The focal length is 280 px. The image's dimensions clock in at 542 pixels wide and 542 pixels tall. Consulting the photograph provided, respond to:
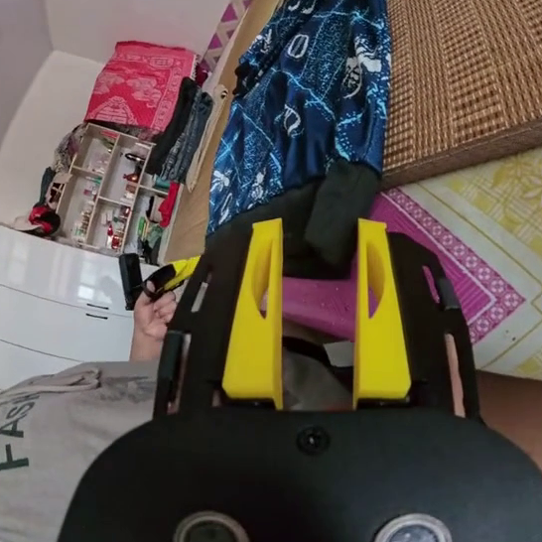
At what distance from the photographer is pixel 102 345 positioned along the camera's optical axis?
2.330m

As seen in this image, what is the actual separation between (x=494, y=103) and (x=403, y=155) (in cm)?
9.0

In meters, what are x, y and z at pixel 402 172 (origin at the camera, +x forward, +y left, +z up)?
(0.205, -0.108, 0.080)

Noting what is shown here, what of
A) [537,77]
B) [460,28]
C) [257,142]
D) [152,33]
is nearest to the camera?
[537,77]

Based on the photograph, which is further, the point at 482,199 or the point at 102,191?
the point at 102,191

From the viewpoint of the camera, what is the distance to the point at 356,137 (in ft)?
0.763

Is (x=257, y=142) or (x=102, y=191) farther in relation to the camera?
(x=102, y=191)

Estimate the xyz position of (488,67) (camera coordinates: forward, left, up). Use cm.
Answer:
(13.0, -15.8, 14.9)

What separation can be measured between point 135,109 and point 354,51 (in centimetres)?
293.1

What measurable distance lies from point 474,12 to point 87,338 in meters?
2.933

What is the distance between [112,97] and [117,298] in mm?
1966

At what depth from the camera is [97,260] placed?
2303 mm

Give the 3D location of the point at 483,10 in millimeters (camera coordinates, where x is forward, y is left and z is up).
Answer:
(122, -172, 217)

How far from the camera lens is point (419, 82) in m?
0.196

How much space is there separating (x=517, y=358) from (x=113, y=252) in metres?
3.059

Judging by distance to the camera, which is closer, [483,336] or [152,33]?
[483,336]

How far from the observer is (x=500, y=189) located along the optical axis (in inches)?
5.27

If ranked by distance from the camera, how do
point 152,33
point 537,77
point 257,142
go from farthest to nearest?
point 152,33 > point 257,142 > point 537,77

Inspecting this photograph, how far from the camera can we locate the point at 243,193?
54.6 centimetres

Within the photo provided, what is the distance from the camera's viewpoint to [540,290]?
109 mm

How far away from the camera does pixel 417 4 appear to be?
19.0 centimetres

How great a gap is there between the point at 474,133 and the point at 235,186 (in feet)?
1.688

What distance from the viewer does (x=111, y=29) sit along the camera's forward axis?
2113mm
